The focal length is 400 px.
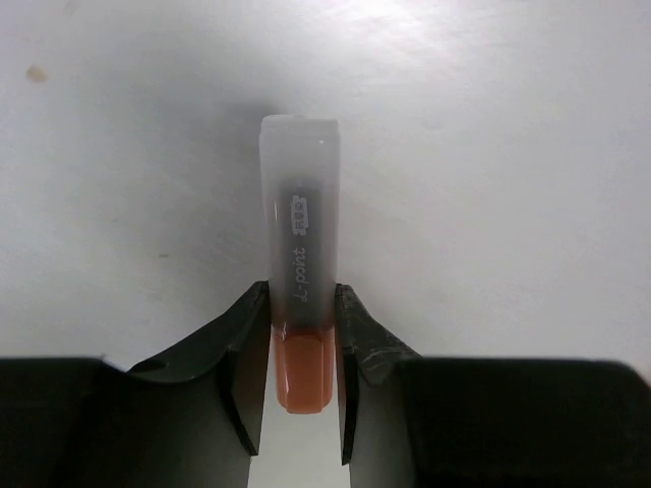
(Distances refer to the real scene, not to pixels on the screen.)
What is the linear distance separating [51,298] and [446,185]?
0.193 meters

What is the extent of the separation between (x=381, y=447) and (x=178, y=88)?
14.5cm

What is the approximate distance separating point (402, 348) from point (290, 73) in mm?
111

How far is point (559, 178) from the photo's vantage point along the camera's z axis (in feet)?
0.561

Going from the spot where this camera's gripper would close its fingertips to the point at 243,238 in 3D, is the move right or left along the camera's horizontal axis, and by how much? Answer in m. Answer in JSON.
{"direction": "left", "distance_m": 0.028}

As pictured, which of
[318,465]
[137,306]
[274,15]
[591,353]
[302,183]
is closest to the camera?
[302,183]

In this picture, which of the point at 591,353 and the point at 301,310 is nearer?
the point at 301,310

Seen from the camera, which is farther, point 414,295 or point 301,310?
point 414,295

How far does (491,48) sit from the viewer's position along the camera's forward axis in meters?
0.147

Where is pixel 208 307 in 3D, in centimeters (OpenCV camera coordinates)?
(-5.4, 2.9, 19.7)

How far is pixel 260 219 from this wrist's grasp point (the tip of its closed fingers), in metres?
0.044

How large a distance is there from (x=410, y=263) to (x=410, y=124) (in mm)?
64

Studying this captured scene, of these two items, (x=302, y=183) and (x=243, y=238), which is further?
(x=243, y=238)

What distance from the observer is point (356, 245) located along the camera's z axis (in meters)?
0.184

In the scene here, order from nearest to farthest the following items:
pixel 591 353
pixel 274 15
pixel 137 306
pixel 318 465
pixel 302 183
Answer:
pixel 302 183 → pixel 274 15 → pixel 137 306 → pixel 591 353 → pixel 318 465

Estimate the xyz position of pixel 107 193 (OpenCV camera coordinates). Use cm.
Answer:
(-9.0, -2.3, 16.9)

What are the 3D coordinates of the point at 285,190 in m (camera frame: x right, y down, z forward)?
(-0.010, -0.017, 0.120)

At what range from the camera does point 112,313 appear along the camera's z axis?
19.8cm

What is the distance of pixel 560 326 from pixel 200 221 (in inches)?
7.49

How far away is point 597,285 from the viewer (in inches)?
7.75

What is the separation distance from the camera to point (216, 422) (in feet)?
0.224

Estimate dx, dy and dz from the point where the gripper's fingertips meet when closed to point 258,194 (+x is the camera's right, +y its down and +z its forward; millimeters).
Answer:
(-20, -39, 21)

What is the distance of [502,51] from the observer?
14.8 centimetres

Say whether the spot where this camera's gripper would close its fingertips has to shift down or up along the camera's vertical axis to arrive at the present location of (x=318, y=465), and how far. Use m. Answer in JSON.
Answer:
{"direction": "down", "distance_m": 0.123}

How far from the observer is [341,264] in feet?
0.617

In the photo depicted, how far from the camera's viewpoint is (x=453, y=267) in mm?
190

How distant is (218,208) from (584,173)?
159 mm
